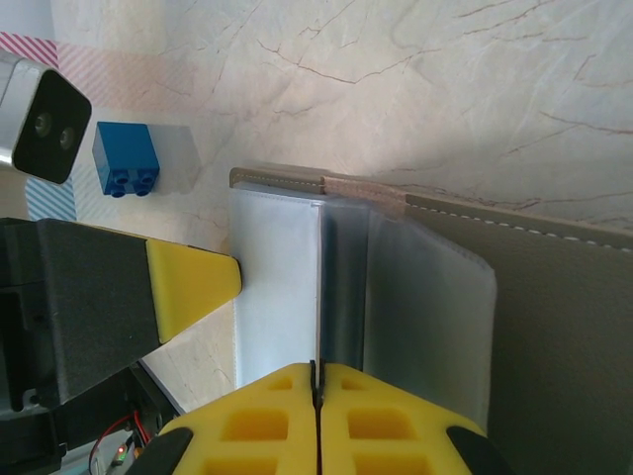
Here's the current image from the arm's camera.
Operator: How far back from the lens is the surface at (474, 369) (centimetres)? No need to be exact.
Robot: 9
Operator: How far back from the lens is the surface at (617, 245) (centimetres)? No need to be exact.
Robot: 7
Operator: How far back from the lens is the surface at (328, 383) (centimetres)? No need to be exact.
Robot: 8
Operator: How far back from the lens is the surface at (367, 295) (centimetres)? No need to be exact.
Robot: 12
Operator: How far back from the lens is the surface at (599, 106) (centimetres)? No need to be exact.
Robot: 7
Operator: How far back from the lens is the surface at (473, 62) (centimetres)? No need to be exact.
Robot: 9
